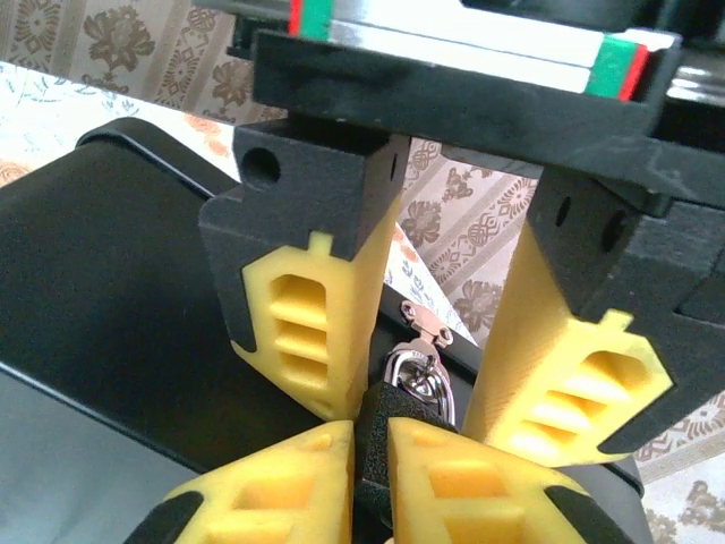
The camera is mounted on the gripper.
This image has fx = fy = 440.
Operator: How far is the key seen at (372, 487) from my fingertips, in mm? No need to be exact.
Robot: 10
